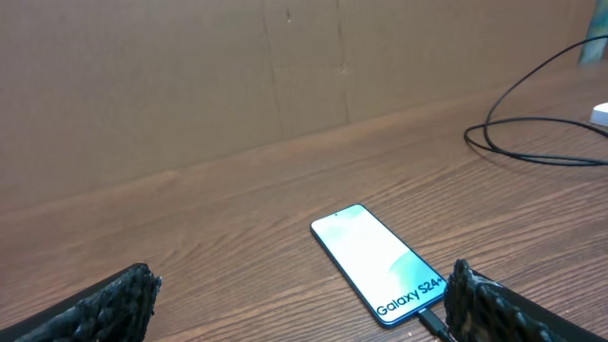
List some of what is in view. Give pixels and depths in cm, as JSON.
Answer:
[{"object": "brown cardboard wall", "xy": [190, 76], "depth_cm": 54.6}]

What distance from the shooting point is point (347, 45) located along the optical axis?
60.8cm

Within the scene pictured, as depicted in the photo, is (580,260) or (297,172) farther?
(297,172)

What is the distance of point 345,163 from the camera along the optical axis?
519 mm

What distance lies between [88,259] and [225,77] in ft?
1.18

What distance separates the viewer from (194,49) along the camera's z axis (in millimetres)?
531

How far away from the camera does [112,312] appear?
0.08 m

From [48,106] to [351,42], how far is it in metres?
0.54

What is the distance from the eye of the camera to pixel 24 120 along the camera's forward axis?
496mm

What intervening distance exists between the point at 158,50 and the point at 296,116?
0.898ft

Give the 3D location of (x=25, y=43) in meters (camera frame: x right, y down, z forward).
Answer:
(-0.420, -0.193, 0.460)

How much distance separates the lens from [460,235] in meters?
0.34

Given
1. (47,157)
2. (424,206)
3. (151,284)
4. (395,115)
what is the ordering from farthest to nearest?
(395,115)
(47,157)
(424,206)
(151,284)

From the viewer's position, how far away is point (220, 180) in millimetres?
527

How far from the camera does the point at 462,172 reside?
0.45 metres

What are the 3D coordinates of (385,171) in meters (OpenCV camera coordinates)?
(0.125, 0.000, 0.479)

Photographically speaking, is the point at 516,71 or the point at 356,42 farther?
the point at 516,71

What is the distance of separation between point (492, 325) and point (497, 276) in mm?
255
